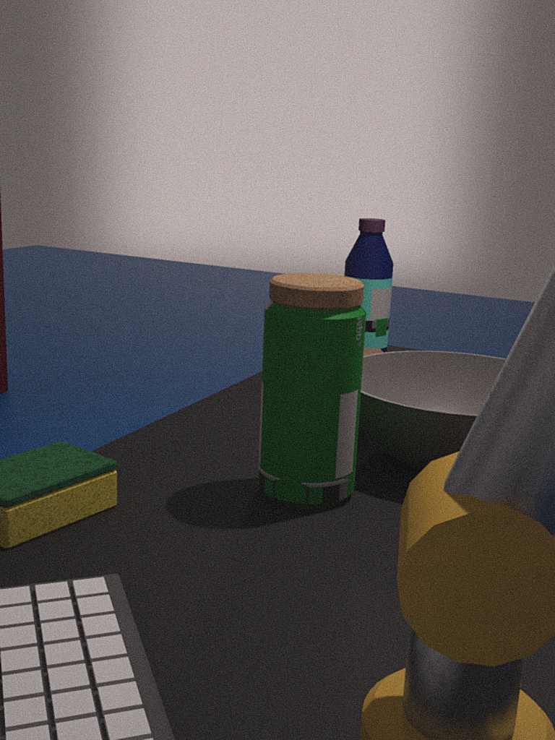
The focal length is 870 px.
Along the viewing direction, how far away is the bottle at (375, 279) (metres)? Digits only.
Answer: 0.983
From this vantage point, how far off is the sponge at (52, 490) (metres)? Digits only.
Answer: 0.539
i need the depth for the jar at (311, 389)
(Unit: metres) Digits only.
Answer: 0.571
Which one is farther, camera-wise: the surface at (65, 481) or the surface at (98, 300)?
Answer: surface at (98, 300)
